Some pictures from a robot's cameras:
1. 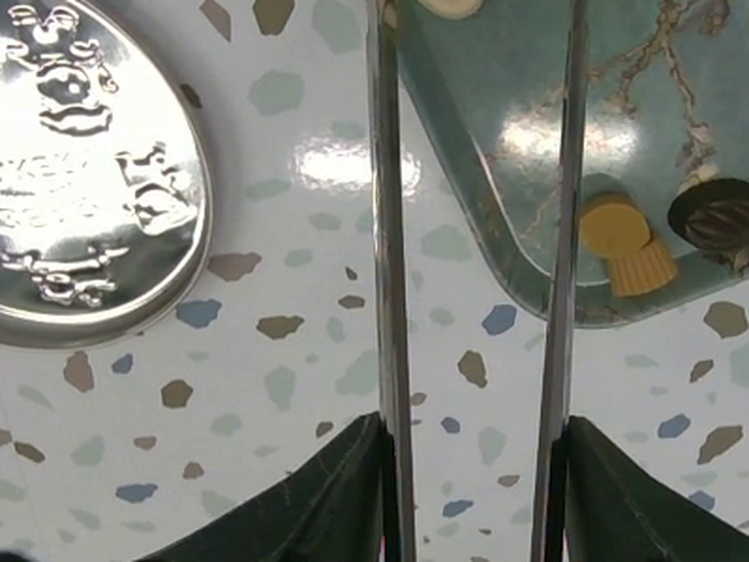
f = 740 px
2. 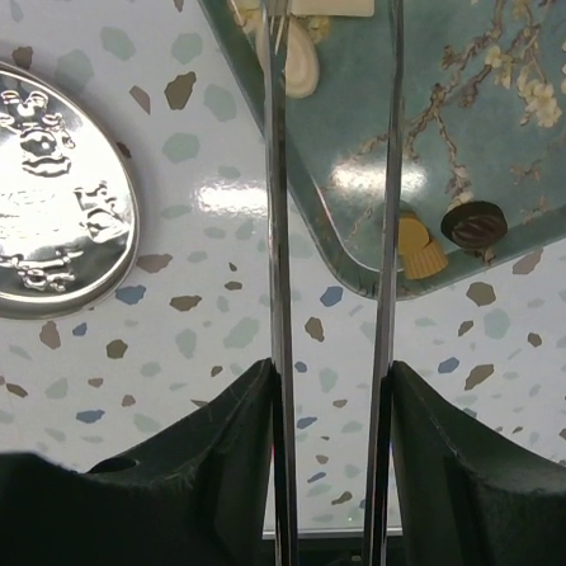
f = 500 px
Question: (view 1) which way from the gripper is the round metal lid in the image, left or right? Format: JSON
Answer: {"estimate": "left"}

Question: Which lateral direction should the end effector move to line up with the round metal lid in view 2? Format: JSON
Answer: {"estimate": "left"}

